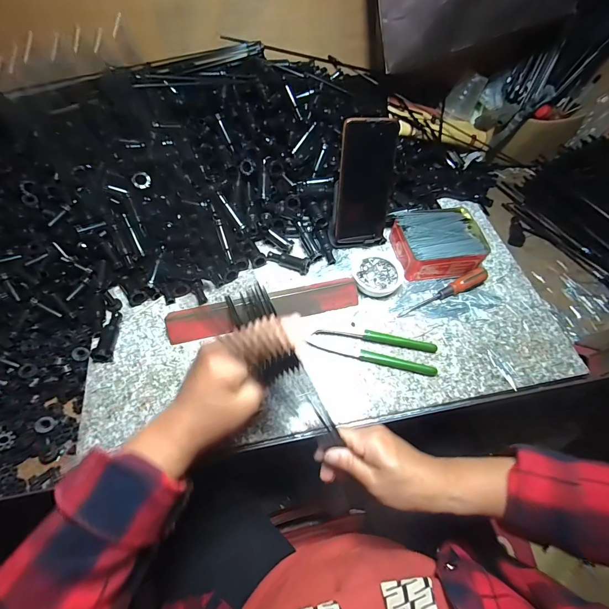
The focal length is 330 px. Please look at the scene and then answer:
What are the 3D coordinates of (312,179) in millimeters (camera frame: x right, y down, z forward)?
(13, -204, 534)

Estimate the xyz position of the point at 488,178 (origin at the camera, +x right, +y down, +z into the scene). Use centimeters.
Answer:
(37.7, -25.7, 66.7)

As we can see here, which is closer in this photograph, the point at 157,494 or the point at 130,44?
the point at 157,494

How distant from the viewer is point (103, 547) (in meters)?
0.220

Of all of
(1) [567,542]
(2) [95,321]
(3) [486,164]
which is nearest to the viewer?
(1) [567,542]

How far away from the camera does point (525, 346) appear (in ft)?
1.485

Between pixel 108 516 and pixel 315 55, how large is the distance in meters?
0.716

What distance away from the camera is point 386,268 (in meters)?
0.491

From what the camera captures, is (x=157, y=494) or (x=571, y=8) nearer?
(x=157, y=494)

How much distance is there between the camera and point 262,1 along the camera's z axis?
1.676ft

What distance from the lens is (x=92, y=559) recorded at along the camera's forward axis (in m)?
0.217

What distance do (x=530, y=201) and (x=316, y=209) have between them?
0.441 metres

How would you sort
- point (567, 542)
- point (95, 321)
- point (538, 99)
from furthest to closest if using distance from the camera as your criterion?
point (538, 99), point (95, 321), point (567, 542)

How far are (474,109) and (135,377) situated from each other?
30.56 inches

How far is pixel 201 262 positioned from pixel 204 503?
40.9 cm

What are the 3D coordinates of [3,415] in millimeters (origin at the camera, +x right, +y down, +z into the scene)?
(-346, 127, 375)

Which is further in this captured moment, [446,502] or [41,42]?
[41,42]

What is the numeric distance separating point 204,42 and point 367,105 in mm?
300

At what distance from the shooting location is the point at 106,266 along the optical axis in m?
0.451

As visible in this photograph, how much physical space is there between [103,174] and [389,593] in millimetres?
597

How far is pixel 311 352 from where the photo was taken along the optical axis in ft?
1.402

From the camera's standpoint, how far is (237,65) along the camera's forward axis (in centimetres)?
53.7

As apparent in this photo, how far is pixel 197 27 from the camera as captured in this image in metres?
0.522
